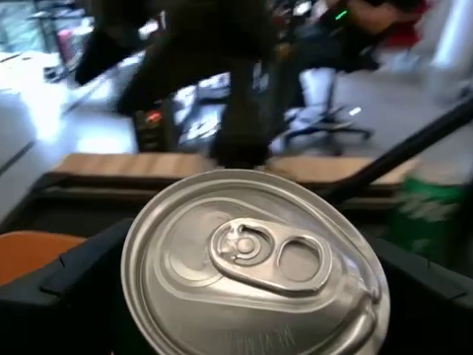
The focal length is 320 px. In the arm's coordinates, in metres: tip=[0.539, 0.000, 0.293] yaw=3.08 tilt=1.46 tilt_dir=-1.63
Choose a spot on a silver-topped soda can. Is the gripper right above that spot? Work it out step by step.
Silver-topped soda can: pixel (254, 276)
Spot straight below the gripper: below the image
Gap right in the image ≈ 0.002 m
Gap up in the image ≈ -0.034 m (measured in the arm's xy plane; from this camera angle, the point appears above the landing spot)
Image right, in the arm's axes = (cos(yaw), sin(yaw)) = (cos(3.08), sin(3.08)) = (-0.998, 0.062)
Image up, in the arm's axes = (-sin(yaw), cos(yaw)) = (-0.062, -0.998)
Move = gap right * image right + gap up * image up = 0.002 * (-0.998, 0.062) + (-0.034) * (-0.062, -0.998) = (0.000, 0.034) m
Goal = tip + move = (0.539, 0.000) + (0.000, 0.034) = (0.539, 0.034) m
Length of the move = sqrt(0.000^2 + 0.034^2) = 0.034 m
Lined up (within 0.02 m)? 0.034 >= 0.02, so no
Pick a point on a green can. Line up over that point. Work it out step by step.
Green can: pixel (432, 191)
Spot straight below the gripper: below the image
Gap right in the image ≈ 0.256 m
Gap up in the image ≈ 0.242 m
Image right, in the arm's axes = (cos(yaw), sin(yaw)) = (cos(3.08), sin(3.08)) = (-0.998, 0.062)
Image up, in the arm's axes = (-sin(yaw), cos(yaw)) = (-0.062, -0.998)
Move = gap right * image right + gap up * image up = 0.256 * (-0.998, 0.062) + 0.242 * (-0.062, -0.998) = (-0.270, -0.226) m
Goal = tip + move = (0.539, 0.000) + (-0.270, -0.226) = (0.269, -0.226) m
Length of the move = sqrt((-0.270)^2 + (-0.226)^2) = 0.352 m
Lined up already (within 0.02 m)? 0.352 >= 0.02, so no
